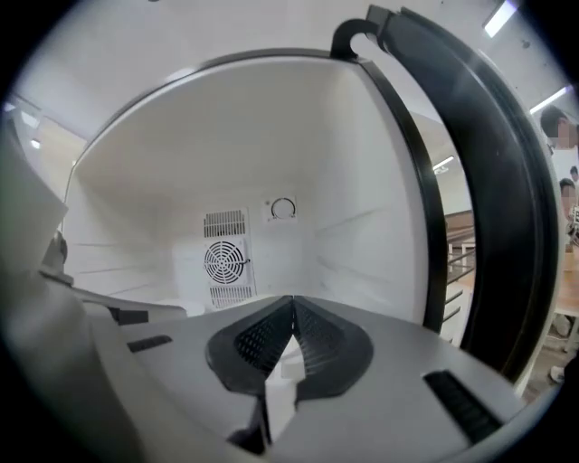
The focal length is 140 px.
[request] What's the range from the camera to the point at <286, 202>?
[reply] 249 millimeters.
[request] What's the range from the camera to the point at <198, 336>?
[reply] 46 millimeters.
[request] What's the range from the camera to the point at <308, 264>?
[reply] 244 millimeters.
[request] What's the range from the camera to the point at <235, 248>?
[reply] 242 millimeters.
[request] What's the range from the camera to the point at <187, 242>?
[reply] 238 millimeters.
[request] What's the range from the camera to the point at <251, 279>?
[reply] 242 millimeters.
